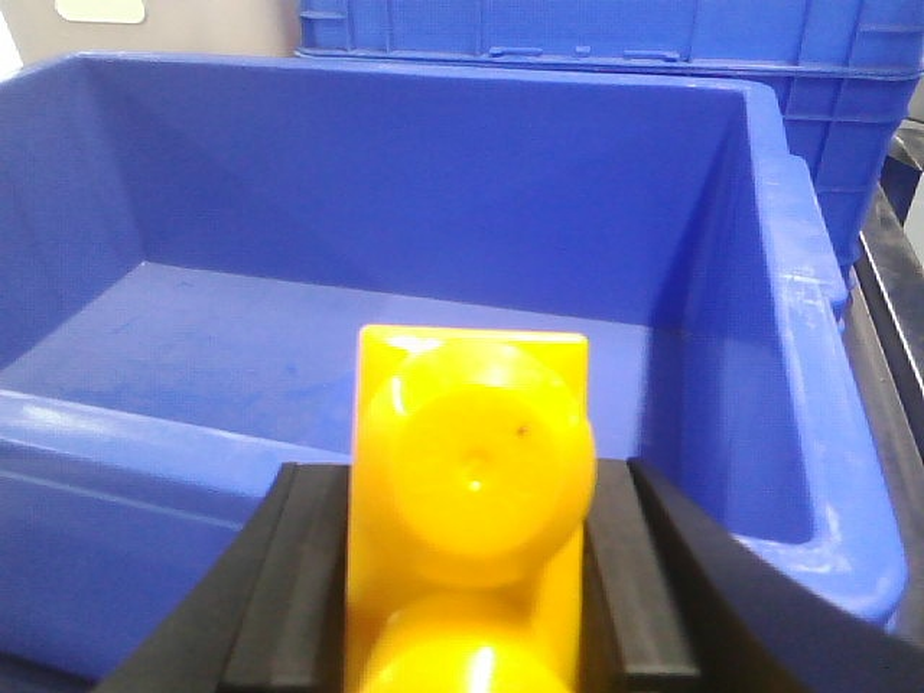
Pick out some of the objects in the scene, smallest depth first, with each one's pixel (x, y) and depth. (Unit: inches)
- blue plastic bin: [843, 75]; 17.5 in
- blue plastic bin: [195, 253]; 22.7 in

